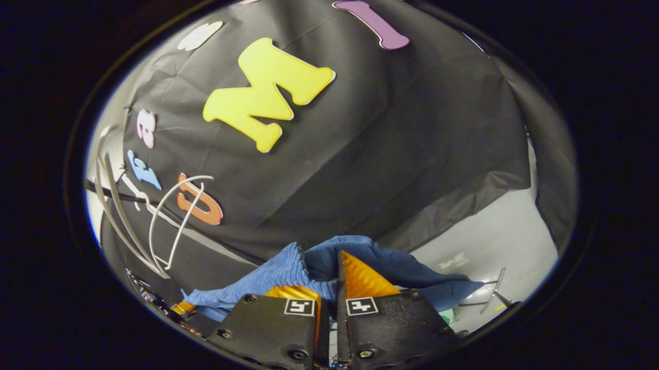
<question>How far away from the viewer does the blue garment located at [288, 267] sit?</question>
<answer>Its depth is about 111 millimetres.</answer>
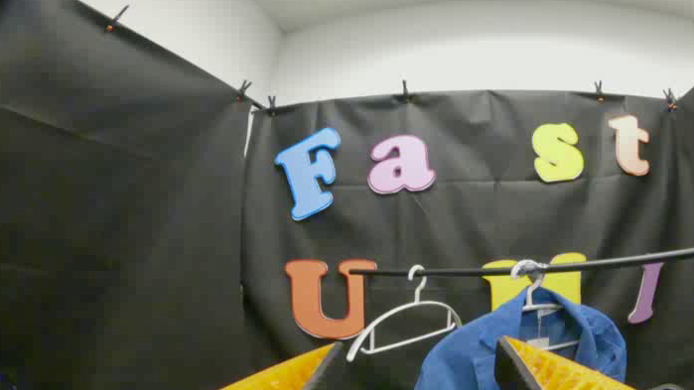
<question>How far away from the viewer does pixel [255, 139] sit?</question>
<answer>Its depth is about 1208 millimetres.</answer>
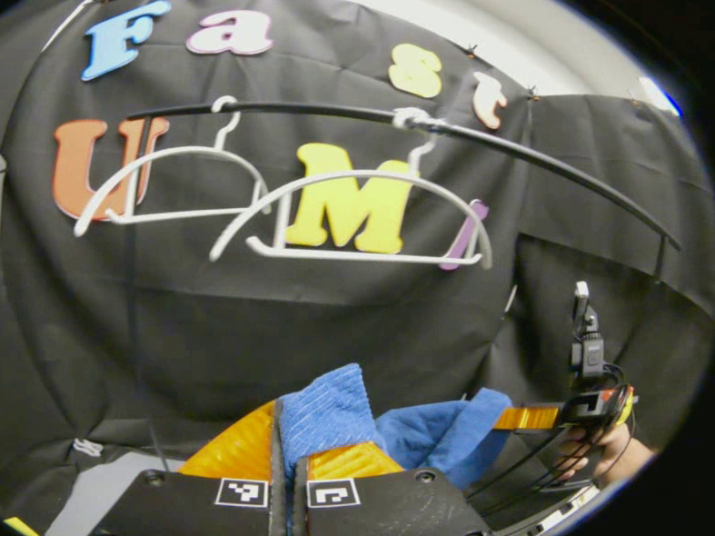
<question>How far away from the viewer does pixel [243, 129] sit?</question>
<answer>Its depth is about 559 millimetres.</answer>
